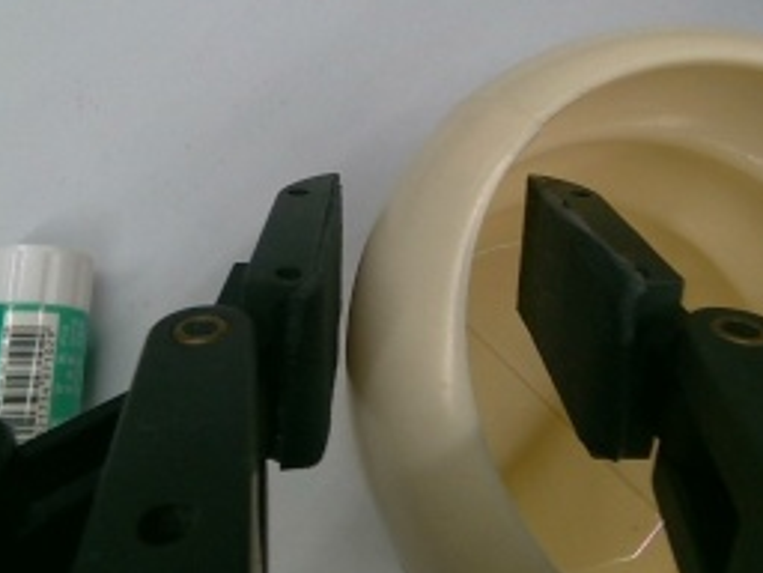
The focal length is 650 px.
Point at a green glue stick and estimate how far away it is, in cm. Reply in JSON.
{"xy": [31, 344], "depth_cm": 14.7}
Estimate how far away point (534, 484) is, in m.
0.16
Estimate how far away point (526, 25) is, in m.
0.21
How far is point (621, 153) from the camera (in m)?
0.13
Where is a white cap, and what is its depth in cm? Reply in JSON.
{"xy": [34, 276], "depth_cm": 15.2}
